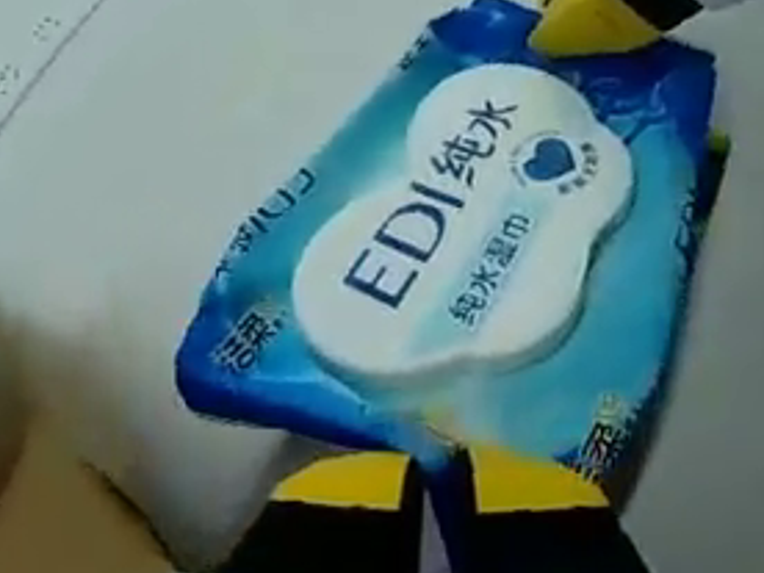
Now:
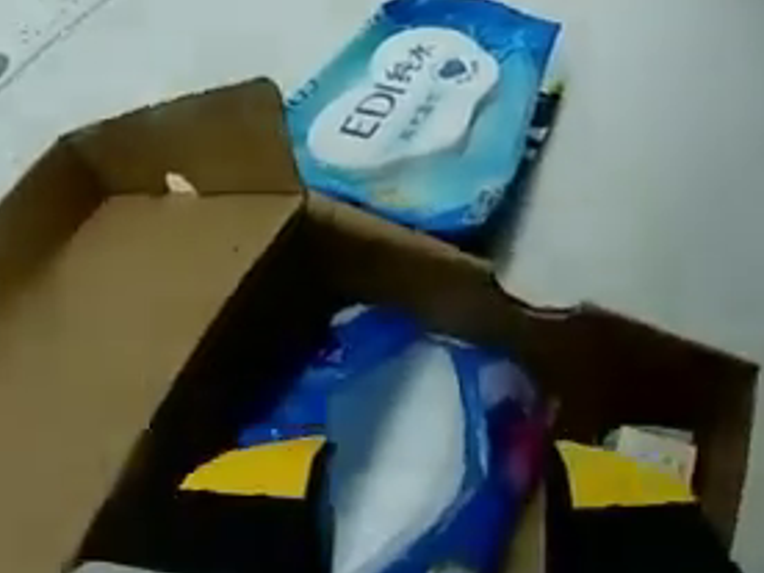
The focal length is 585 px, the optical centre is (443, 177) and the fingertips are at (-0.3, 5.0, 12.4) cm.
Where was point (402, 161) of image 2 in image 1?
[458, 367]
